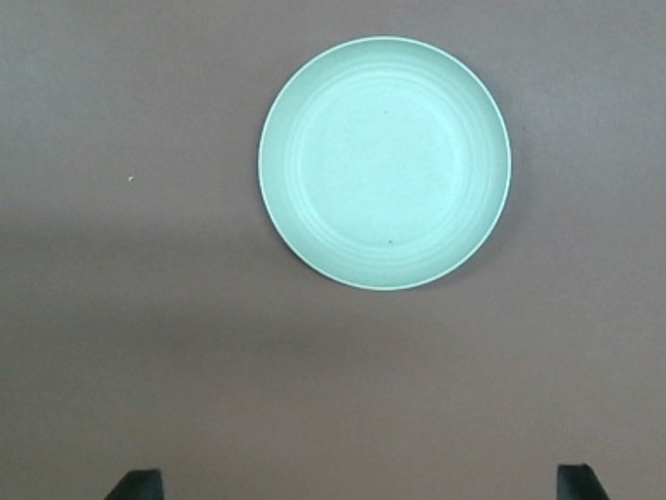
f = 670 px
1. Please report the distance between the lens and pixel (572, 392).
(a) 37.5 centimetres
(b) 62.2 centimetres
b
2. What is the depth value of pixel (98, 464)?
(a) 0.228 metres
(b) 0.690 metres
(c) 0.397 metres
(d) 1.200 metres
b
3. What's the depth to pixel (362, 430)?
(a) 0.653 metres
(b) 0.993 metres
a
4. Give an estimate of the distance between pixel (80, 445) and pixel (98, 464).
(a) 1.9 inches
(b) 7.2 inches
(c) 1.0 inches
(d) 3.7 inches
c
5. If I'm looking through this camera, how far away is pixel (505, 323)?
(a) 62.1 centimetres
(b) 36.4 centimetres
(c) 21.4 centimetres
a
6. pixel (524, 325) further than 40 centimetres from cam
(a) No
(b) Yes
b
